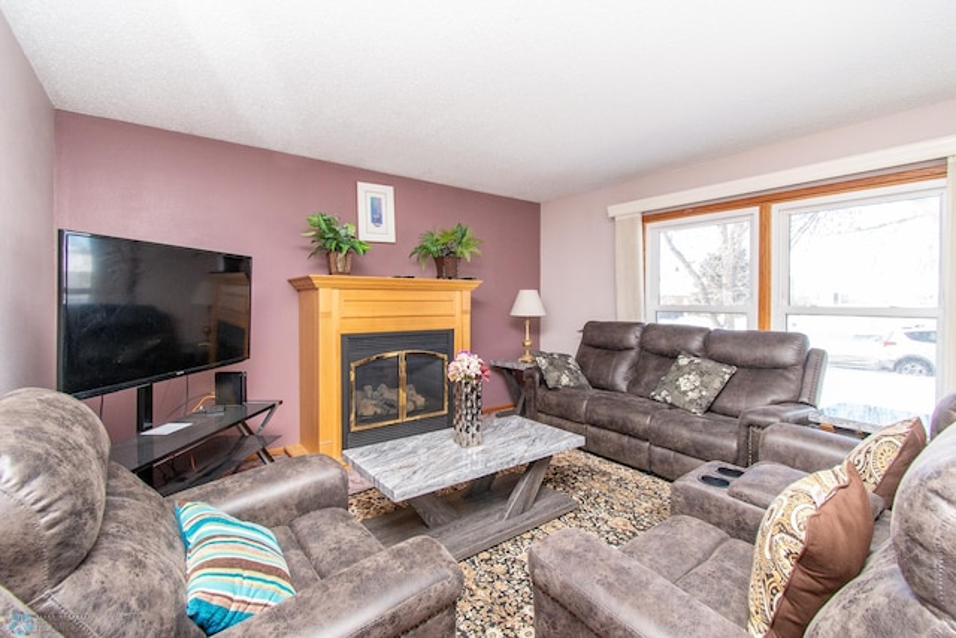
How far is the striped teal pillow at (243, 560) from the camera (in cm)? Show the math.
Endpoints: (208, 503), (208, 635)
Real size ≈ 31.8 cm
Size in pixels = 635 - 503 = 132 px
Focal length ≈ 440 px
Distance = focal length · real size / size in pixels = 440 · 31.8 / 132 = 106.0 cm
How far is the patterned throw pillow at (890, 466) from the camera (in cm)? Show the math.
Endpoints: (917, 417), (873, 494)
Real size ≈ 27.0 cm
Size in pixels = √((917 - 873)² + (494 - 417)²) = 89 px
Distance = focal length · real size / size in pixels = 440 · 27.0 / 89 = 133.5 cm
